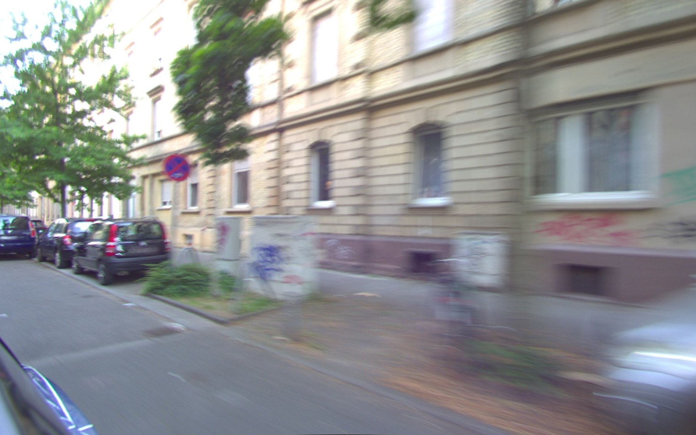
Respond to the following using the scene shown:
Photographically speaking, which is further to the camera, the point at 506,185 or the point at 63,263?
the point at 63,263

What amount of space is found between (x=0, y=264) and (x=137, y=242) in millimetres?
6526

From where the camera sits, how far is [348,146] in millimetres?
9535

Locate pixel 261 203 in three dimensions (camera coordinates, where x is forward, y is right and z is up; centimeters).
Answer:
(1209, -270, 41)

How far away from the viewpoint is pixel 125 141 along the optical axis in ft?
57.5

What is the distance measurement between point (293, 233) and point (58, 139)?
14.4 meters

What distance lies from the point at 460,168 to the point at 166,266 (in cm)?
651

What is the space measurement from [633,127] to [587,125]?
2.29ft

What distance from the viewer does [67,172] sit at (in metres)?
14.5

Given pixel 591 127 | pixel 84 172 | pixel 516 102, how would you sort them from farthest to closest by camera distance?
pixel 84 172
pixel 591 127
pixel 516 102

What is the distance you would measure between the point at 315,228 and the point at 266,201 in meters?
5.47

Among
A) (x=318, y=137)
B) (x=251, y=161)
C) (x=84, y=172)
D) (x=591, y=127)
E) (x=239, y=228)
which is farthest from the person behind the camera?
(x=84, y=172)

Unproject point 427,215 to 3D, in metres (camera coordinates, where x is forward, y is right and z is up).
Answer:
(8.21, 1.93, 0.01)

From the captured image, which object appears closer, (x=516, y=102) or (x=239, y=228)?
(x=516, y=102)

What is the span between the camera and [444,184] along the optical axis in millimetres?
8538

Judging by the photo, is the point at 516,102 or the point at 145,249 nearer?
the point at 516,102

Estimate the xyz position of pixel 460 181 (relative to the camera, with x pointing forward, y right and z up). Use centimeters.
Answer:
(770, 251, 71)

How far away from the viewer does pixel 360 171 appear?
931 cm

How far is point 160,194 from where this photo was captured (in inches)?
731

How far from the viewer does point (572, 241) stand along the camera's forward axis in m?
6.35

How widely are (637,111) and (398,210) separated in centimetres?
478

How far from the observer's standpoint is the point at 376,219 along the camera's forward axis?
9148 mm

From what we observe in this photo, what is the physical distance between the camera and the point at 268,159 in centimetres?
1177
